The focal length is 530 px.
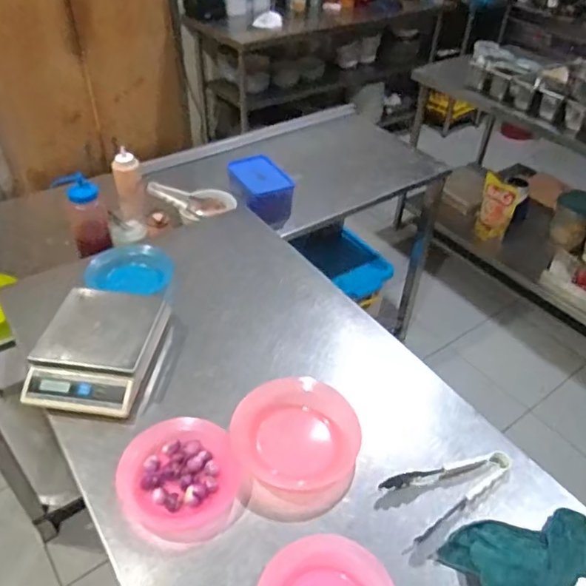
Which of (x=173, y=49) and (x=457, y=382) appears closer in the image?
(x=457, y=382)

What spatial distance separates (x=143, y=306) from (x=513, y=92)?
1615mm

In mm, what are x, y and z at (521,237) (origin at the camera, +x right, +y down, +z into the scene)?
(964, -232, 2244)

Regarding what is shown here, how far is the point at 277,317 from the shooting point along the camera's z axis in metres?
1.025

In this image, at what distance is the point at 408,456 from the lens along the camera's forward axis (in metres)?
0.801

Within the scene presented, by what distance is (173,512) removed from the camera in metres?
0.737

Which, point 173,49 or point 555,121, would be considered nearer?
point 555,121

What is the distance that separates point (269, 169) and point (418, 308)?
3.480 ft

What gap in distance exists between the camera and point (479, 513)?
0.744 metres

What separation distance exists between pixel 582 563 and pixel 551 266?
5.452 feet

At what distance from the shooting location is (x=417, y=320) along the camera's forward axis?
2165 mm

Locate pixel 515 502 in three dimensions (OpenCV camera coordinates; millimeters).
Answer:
(313, 294, 750)

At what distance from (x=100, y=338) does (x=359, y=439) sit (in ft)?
1.464

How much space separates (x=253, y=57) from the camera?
2.518 meters

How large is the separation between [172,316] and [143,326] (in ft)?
0.380

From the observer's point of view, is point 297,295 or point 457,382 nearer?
point 297,295

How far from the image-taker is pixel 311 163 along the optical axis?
1625 mm

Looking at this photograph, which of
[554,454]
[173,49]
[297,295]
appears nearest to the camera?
[297,295]

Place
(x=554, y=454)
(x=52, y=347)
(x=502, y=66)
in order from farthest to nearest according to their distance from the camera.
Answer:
(x=502, y=66) > (x=554, y=454) > (x=52, y=347)

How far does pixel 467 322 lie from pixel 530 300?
0.305 m

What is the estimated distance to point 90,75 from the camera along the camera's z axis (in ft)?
8.336

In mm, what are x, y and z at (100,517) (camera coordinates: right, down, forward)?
(-262, 305, 725)

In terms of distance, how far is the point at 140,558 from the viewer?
0.691 m
